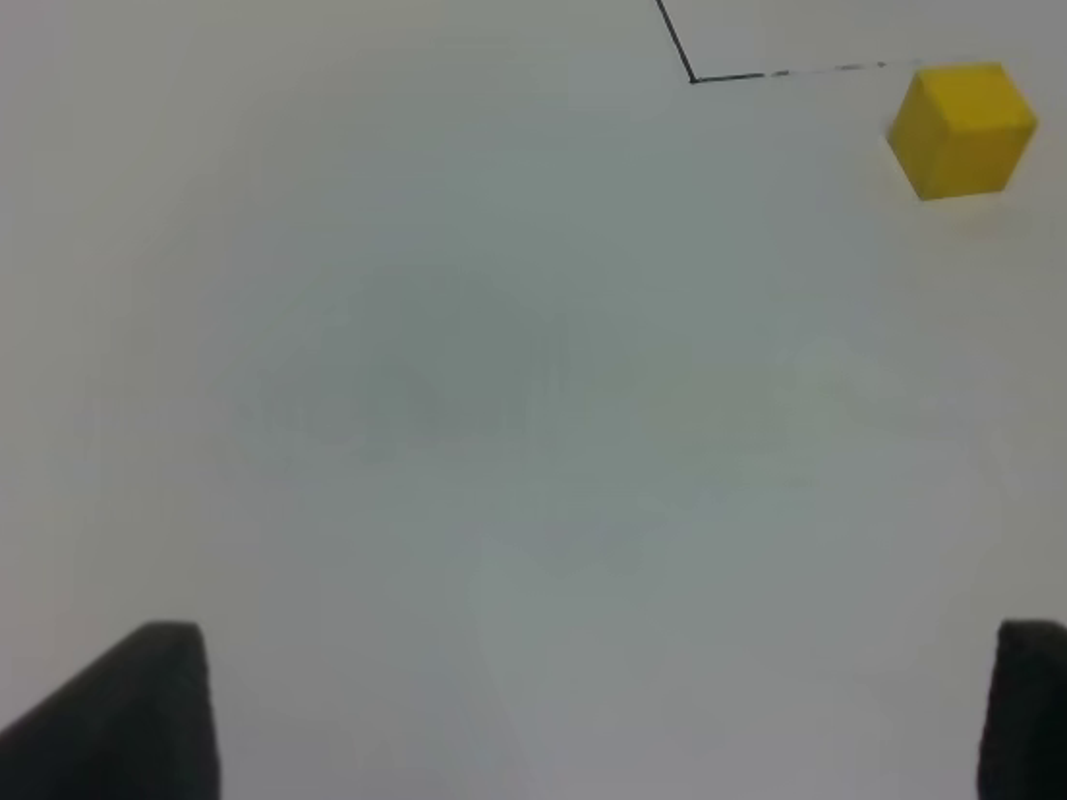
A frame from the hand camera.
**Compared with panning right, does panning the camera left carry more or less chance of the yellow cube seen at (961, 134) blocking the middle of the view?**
Less

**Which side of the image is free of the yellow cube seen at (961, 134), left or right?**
Left

